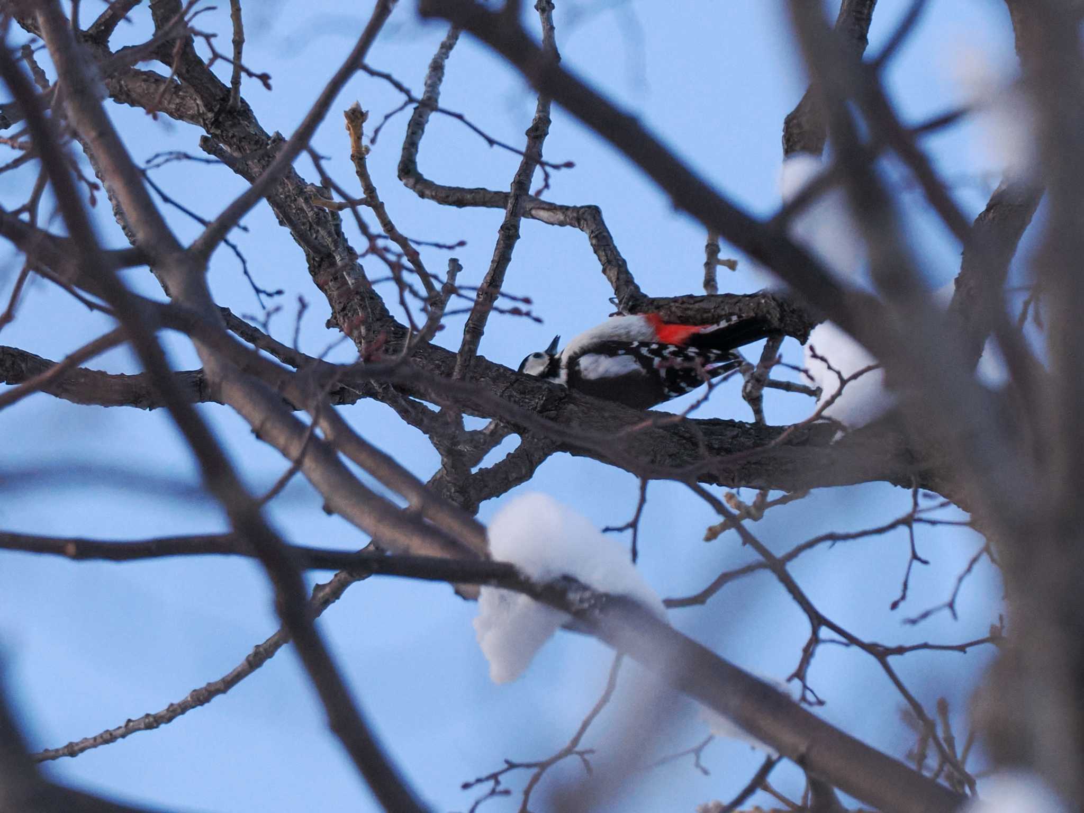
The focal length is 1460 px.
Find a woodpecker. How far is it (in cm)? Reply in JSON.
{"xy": [645, 357], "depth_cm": 121.3}
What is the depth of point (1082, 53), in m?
0.524
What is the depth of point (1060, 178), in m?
0.520
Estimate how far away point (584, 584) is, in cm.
63.0
